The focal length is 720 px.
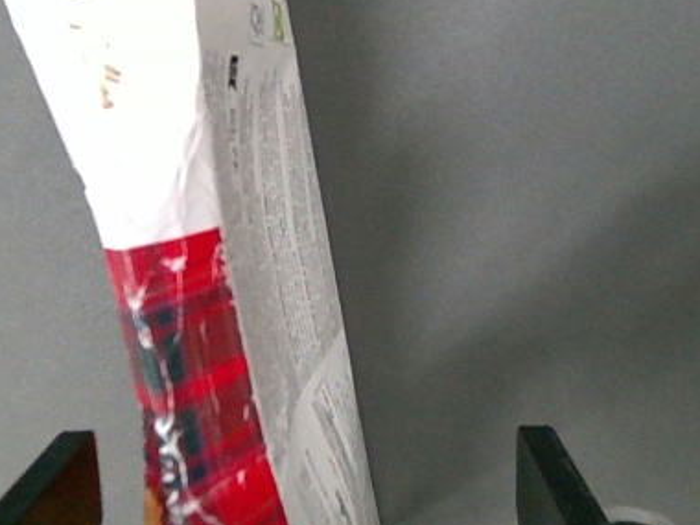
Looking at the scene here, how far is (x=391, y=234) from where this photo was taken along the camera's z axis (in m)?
0.222

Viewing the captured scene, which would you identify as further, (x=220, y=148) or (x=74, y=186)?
(x=74, y=186)

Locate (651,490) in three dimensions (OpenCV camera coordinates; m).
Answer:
(0.095, 0.072, 0.231)

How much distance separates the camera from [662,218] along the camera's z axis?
211mm

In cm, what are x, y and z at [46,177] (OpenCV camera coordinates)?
(-9.8, -2.8, 23.0)

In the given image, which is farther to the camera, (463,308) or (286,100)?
(463,308)

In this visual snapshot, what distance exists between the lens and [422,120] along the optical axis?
213mm

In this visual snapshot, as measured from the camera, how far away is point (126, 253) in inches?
4.49

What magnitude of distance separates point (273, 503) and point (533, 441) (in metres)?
0.051

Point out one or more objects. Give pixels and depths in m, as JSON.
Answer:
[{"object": "box", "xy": [157, 161], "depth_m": 0.112}]

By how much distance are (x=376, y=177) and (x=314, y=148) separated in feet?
0.070

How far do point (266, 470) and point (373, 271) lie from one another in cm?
10.6

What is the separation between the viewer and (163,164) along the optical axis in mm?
112

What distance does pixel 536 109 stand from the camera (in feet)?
0.684

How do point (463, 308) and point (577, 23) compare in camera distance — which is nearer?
point (577, 23)

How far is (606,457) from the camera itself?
0.754ft

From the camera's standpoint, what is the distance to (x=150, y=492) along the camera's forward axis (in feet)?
0.403
